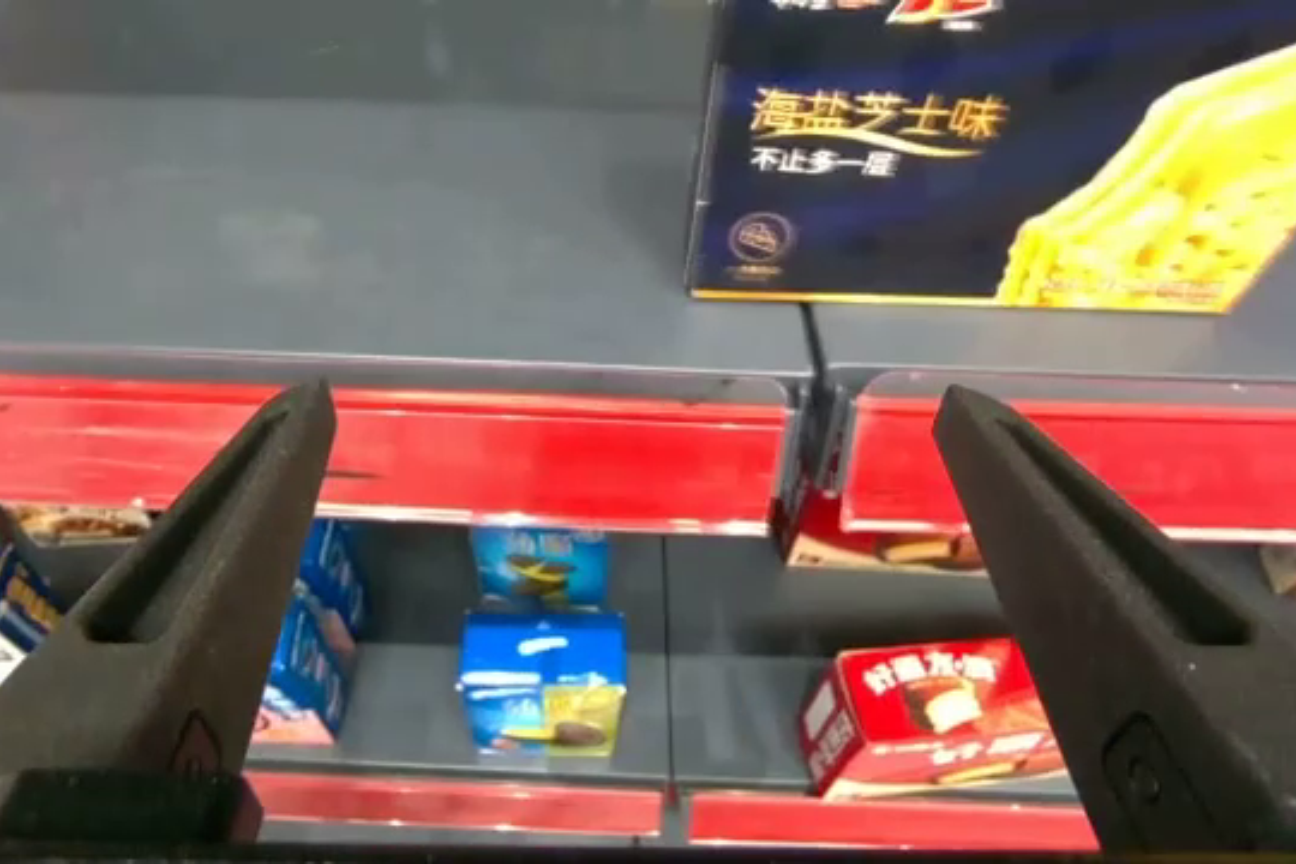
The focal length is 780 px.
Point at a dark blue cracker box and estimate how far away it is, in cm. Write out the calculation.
Location: (543, 661)
Edges: (459, 684), (625, 684)
Size in the image = 625 - 459 = 166 px
True size ~ 9.8 cm
Depth = focal length * true size / size in the image = 780 * 9.8 / 166 = 46.0 cm
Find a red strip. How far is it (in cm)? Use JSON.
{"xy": [757, 819], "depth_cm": 55.1}
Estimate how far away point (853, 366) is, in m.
0.218
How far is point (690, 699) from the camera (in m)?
0.581
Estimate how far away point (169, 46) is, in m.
0.334
